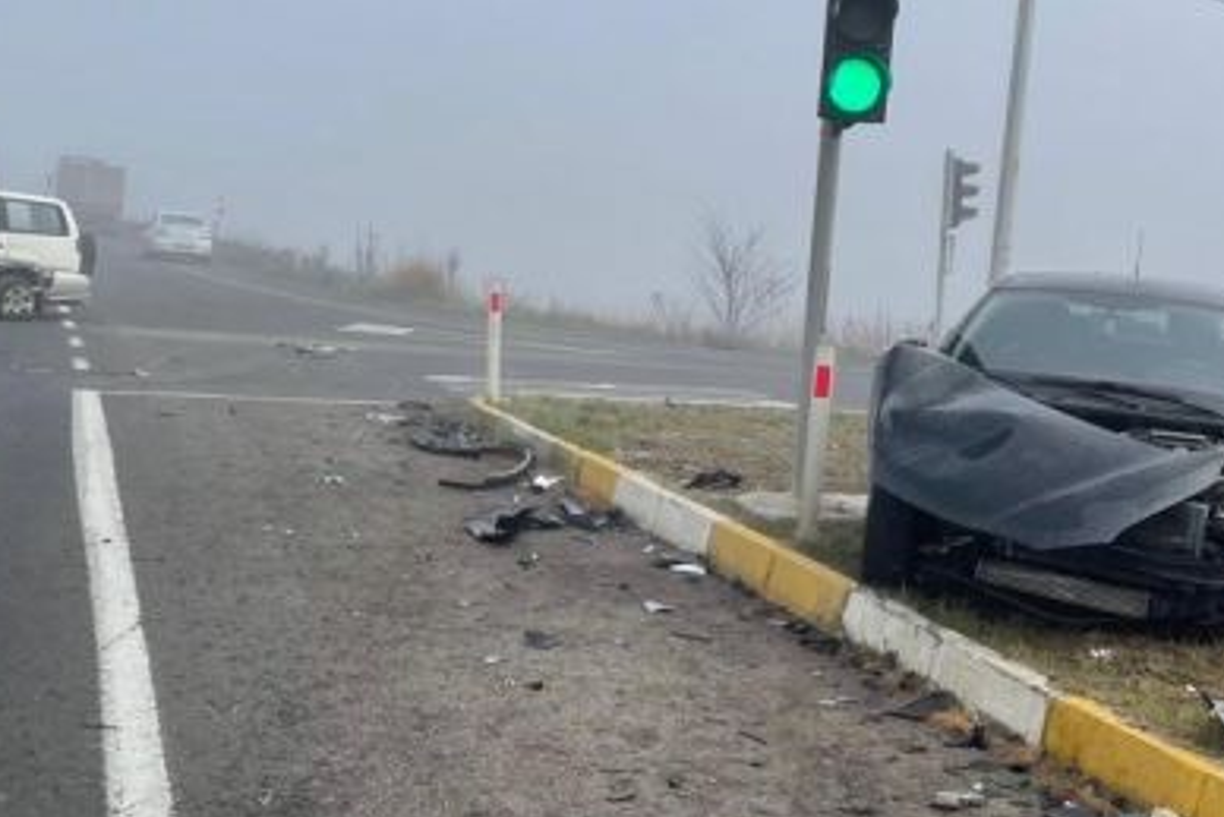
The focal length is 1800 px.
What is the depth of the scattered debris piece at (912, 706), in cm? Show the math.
Edge pixels: (883, 717), (944, 694)
Actual span ≈ 24.1 cm
Span in pixels = √((944 − 883)² + (717 − 694)²) = 65 px
Distance from the camera = focal length × actual span / span in pixels = 1800 × 24.1 / 65 = 667.4 cm
